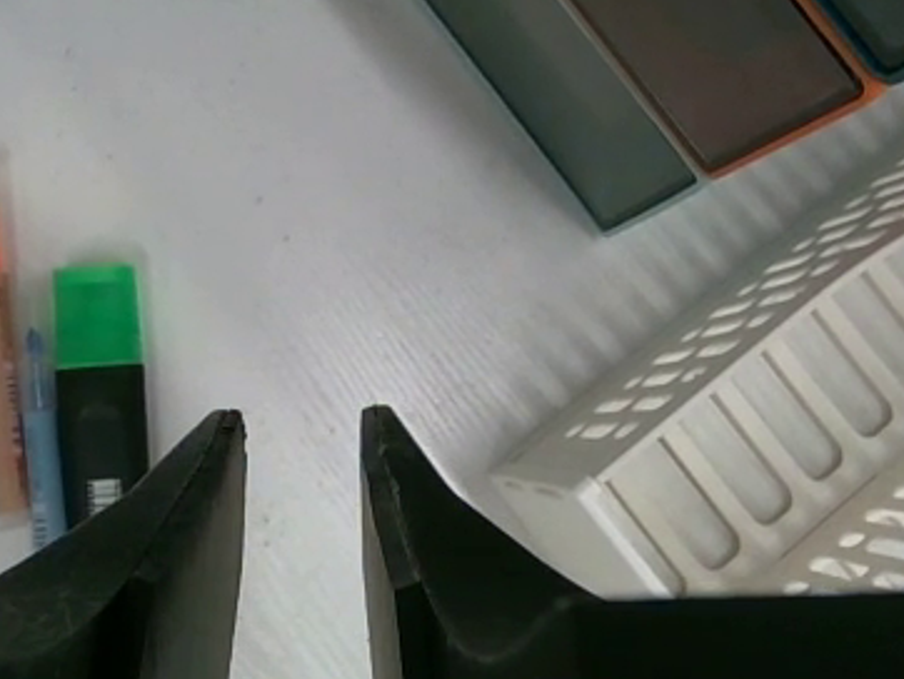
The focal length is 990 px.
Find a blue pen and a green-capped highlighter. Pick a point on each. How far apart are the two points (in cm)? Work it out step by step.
Blue pen: at (46, 495), depth ≈ 30.2 cm
Green-capped highlighter: at (101, 408), depth ≈ 30.1 cm
Difference in the image plane ≈ 3.2 cm
Depth difference = 30.2 − 30.1 = 0.1 cm
Distance = √(difference in the image plane² + depth difference²) = √(3.2² + 0.1²) = 3.2 cm
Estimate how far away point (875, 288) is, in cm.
34.0
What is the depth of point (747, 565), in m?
0.32
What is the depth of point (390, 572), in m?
0.09
